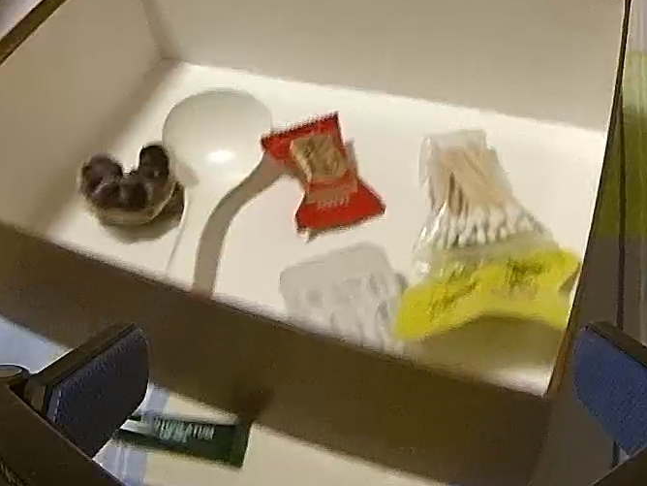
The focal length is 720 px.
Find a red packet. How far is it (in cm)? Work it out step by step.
Pixel: (323, 175)
Edges: (301, 124), (344, 229)
Size in the image = √((344 − 301)² + (229 − 124)²) = 113 px
True size ≈ 7.0 cm
Distance = focal length × true size / size in the image = 720 × 7.0 / 113 = 44.6 cm
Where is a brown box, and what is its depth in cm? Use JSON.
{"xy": [260, 359], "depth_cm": 26.4}
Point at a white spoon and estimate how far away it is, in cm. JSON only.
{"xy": [216, 126], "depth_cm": 44.5}
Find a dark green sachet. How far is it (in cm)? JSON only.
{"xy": [182, 434], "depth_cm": 32.9}
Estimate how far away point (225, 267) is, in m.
0.40
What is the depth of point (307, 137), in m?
0.42
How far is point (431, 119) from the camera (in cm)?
46.7
